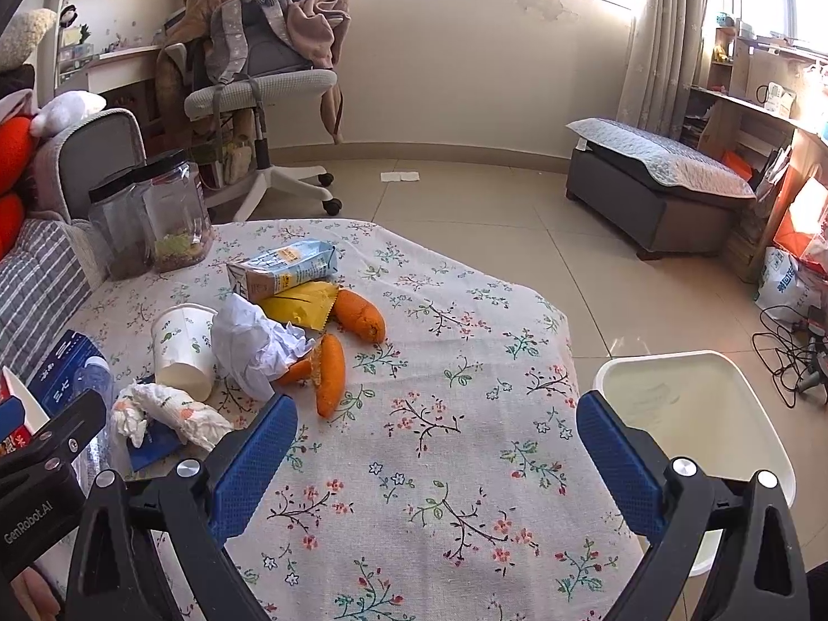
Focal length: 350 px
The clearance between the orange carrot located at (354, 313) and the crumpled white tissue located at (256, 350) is 0.039 meters.
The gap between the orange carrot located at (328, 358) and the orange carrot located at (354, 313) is 0.022 meters.
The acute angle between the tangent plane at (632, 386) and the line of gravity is 5°.
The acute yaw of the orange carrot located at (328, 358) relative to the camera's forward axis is 8°.
